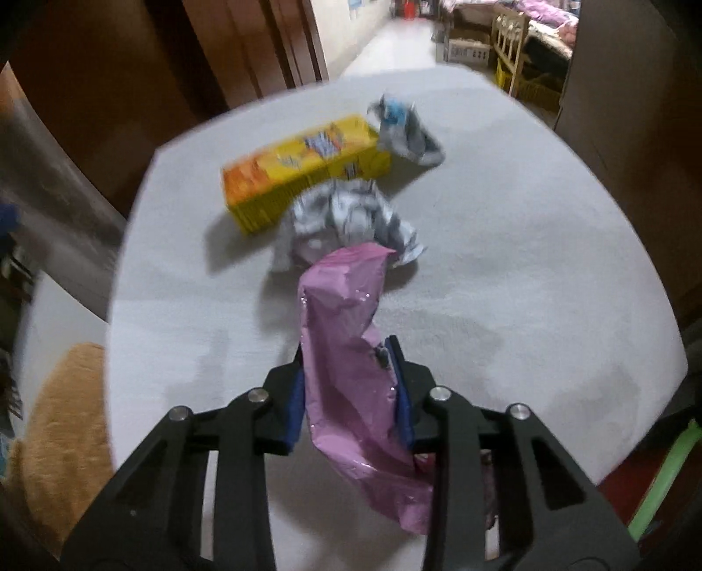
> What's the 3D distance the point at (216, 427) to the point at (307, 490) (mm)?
It's about 93 millimeters.
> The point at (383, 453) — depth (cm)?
Maybe 7.9 centimeters.
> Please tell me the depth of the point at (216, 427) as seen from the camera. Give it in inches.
Around 2.6 inches.
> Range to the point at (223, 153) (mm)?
I'd say 272 millimeters.
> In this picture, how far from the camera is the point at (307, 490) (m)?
0.116 meters, roughly.
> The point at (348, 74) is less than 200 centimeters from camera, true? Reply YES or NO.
YES.
